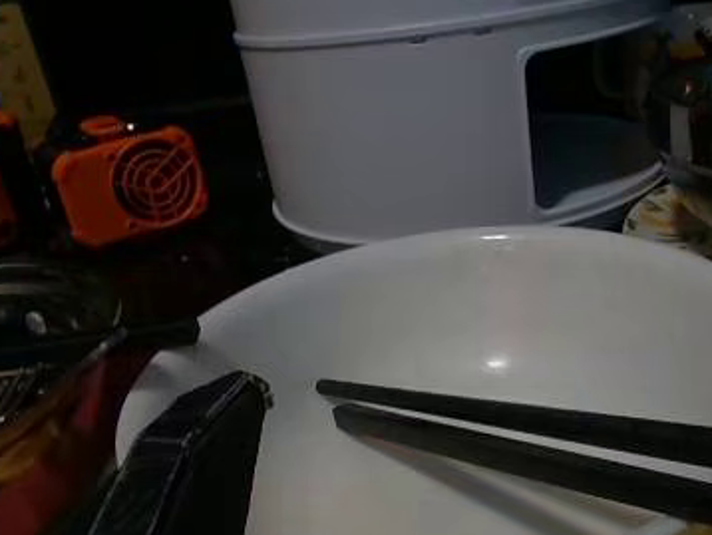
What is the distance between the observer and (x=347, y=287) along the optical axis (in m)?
0.257

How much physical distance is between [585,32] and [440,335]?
0.190m

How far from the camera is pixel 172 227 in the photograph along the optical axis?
1.685 ft

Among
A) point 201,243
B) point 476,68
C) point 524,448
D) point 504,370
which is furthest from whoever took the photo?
point 201,243

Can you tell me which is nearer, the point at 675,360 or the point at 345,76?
the point at 675,360

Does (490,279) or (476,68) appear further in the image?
(476,68)

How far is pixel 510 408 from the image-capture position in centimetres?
18.0

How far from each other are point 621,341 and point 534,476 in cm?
7.0

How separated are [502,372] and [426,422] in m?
0.044

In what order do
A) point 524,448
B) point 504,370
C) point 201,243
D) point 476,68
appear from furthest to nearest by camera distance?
point 201,243 > point 476,68 > point 504,370 > point 524,448

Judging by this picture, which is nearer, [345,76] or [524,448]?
[524,448]

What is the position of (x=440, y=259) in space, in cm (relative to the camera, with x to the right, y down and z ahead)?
(2.8, -0.3, 25.8)

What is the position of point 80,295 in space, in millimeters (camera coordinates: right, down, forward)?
(-92, 9, 284)

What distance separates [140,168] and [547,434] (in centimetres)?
38.4

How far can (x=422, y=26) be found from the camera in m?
0.354

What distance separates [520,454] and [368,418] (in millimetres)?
62

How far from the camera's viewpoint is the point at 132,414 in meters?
0.198

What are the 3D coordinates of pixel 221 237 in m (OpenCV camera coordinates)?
(-0.078, -0.019, 0.492)

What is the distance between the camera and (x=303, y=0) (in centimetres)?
38.0

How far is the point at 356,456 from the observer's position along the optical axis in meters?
0.226

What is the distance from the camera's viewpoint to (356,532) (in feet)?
0.665

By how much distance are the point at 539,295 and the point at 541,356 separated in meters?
0.019

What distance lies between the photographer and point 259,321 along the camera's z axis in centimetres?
24.7
